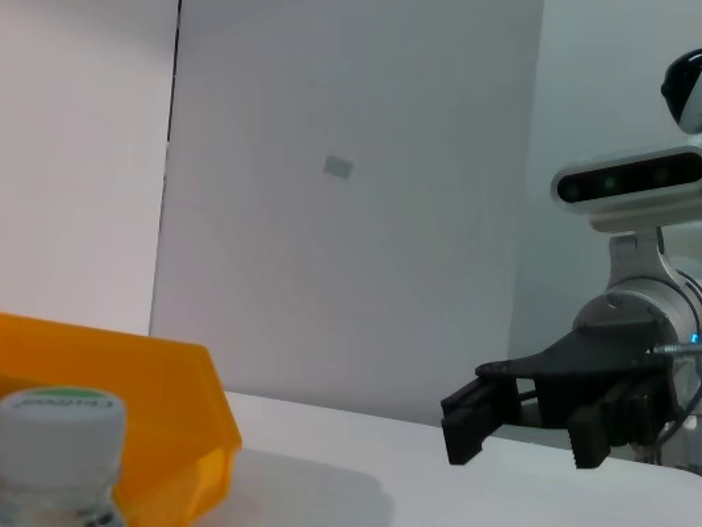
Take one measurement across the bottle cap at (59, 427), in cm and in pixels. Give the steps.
Real size ≈ 2.6 cm
Edge pixels: (59, 388), (59, 487)
Size in the image = 487 − 388 = 99 px
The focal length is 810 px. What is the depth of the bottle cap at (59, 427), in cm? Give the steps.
Distance from the camera = focal length × real size ÷ size in the image = 810 × 2.6 ÷ 99 = 21.3 cm
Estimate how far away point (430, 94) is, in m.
0.855
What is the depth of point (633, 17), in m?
2.416
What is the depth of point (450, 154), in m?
0.856
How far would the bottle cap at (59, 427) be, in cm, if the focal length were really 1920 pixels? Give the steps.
Distance from the camera = focal length × real size ÷ size in the image = 1920 × 2.6 ÷ 99 = 50.4 cm
